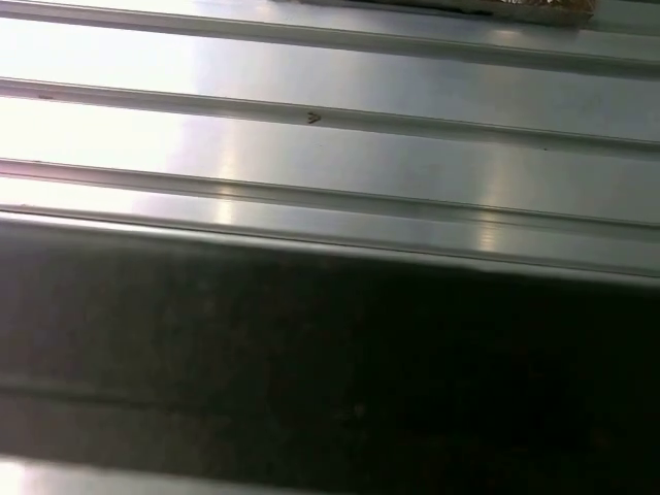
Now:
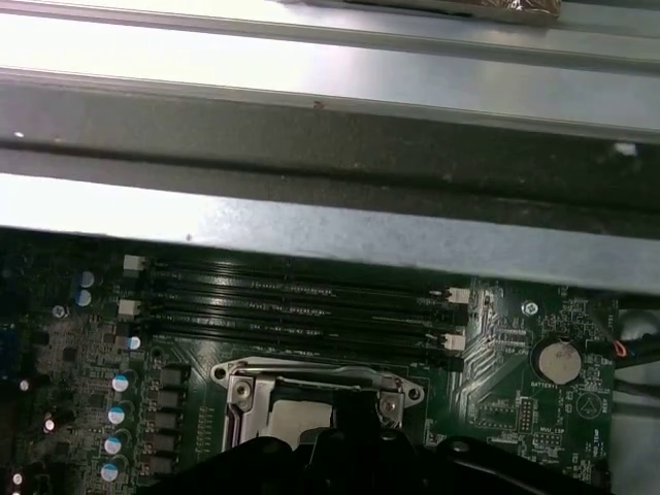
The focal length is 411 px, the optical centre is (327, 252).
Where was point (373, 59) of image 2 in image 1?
[370, 65]
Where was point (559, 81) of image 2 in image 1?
[591, 91]
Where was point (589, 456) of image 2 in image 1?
out of view
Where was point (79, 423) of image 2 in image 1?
out of view
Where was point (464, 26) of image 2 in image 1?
[480, 26]
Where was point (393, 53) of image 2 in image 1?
[396, 57]
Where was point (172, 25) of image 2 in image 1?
[147, 26]
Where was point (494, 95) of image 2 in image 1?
[514, 107]
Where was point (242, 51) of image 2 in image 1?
[225, 55]
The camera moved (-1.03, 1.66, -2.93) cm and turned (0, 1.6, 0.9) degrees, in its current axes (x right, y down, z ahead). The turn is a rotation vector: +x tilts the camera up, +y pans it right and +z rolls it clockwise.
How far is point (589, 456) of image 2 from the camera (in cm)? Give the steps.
In image 1: out of view, so can't triangulate
Depth by eye ≈ 19.4 cm
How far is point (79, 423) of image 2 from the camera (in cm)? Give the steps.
In image 1: out of view, so can't triangulate
Depth by eye ≈ 19.6 cm
